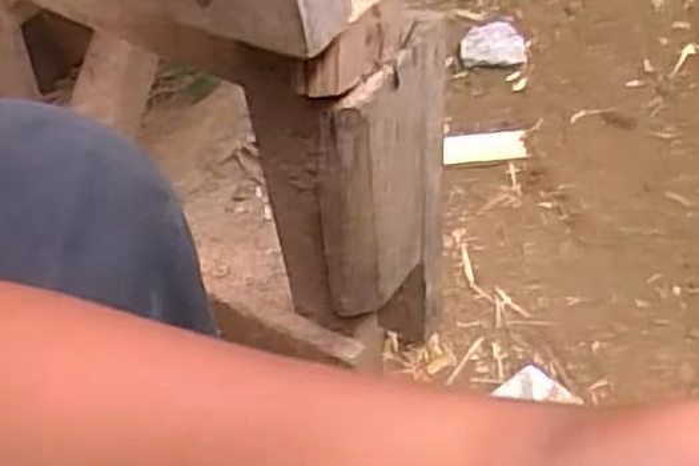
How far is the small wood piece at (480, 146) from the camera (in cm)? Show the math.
Edges: (443, 153), (527, 145)
True span ≈ 9.3 cm
Span in pixels = √((527 - 443)² + (153 - 145)²) = 84 px
Focal length ≈ 870 px
Depth = focal length · true span / span in pixels = 870 · 9.3 / 84 = 96.3 cm
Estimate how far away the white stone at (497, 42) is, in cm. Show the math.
Edges: (459, 46), (528, 46)
True span ≈ 8.1 cm
Span in pixels = 528 - 459 = 69 px
Depth = focal length · true span / span in pixels = 870 · 8.1 / 69 = 102.1 cm
